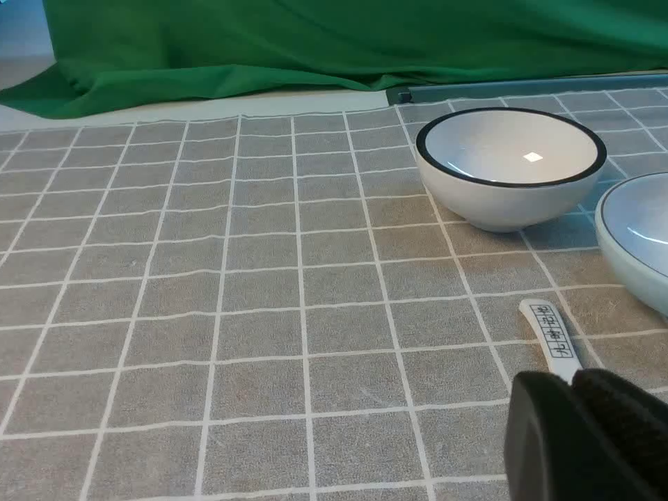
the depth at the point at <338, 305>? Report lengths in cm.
It's roughly 36.1 cm from the lens.
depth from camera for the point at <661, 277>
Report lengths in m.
0.315 m.
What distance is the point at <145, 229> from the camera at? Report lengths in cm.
It's about 43.7 cm away.
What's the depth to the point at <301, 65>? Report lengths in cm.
Estimated at 61.8 cm.
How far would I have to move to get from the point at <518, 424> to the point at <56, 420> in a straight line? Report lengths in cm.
Around 25.5 cm.
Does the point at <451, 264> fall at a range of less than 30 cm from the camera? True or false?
False
